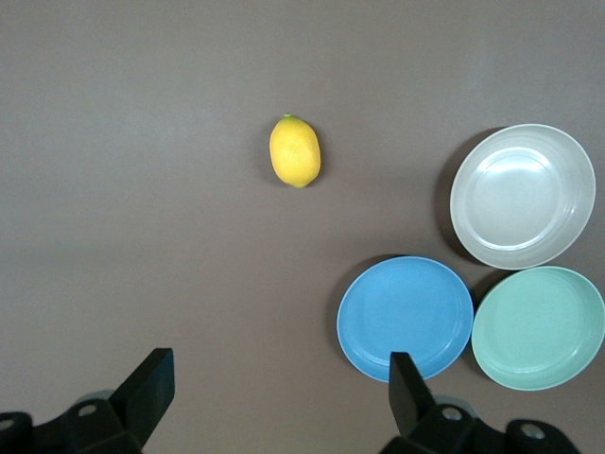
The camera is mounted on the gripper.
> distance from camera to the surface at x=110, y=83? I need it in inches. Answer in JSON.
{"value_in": 18.6}
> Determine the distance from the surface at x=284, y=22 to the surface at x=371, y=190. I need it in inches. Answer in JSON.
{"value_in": 9.6}
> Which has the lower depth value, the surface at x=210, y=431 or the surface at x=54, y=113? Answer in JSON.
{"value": "surface at x=54, y=113"}
